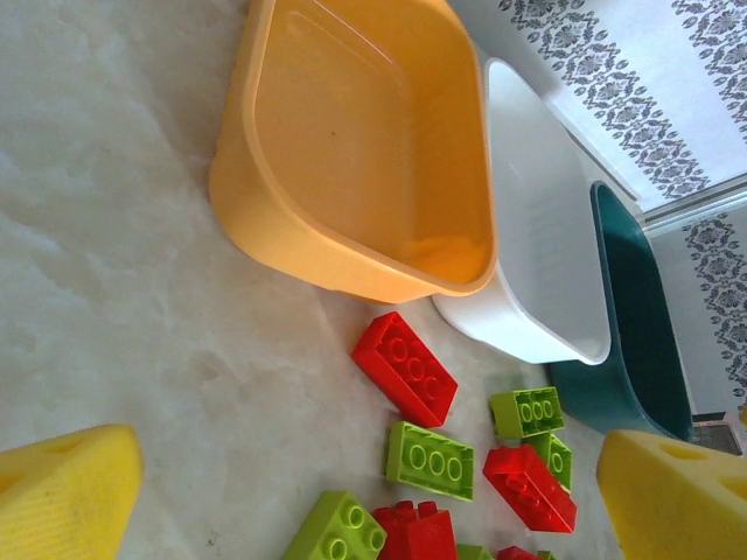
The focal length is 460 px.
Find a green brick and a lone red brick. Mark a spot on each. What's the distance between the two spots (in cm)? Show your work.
Green brick: at (430, 460), depth ≈ 25.8 cm
Lone red brick: at (405, 368), depth ≈ 25.7 cm
Gap in the image plane ≈ 5.4 cm
Depth gap = 25.8 − 25.7 = 0.1 cm
Distance = √(gap in the image plane² + depth gap²) = √(5.4² + 0.1²) = 5.4 cm
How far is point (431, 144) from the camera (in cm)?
33.4
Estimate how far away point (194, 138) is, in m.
0.235
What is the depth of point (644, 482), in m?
0.080
